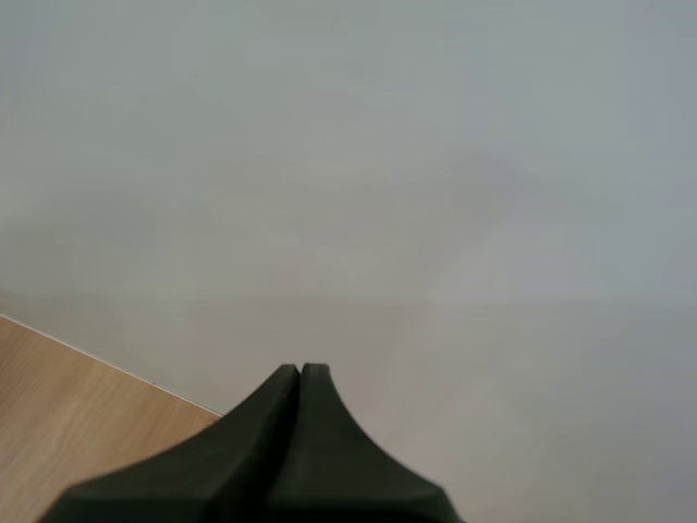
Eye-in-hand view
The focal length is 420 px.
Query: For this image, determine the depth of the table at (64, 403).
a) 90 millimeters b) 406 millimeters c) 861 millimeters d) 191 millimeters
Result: b) 406 millimeters
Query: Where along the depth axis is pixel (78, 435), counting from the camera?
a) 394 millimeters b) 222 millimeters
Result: a) 394 millimeters
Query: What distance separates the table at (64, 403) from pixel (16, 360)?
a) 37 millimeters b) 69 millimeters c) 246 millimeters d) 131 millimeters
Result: b) 69 millimeters
